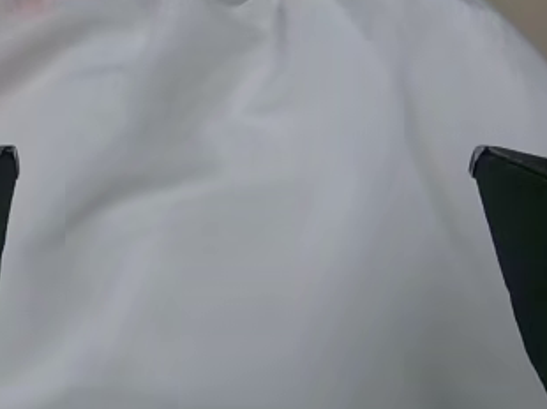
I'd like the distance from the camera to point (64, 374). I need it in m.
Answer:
It's 0.171 meters away.
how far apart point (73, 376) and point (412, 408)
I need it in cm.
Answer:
approx 8.0 centimeters
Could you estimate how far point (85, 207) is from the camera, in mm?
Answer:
That's 196 millimeters.
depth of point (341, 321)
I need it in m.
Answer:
It's about 0.176 meters away.
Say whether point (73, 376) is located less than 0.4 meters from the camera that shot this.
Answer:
Yes
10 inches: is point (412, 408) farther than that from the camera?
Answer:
No
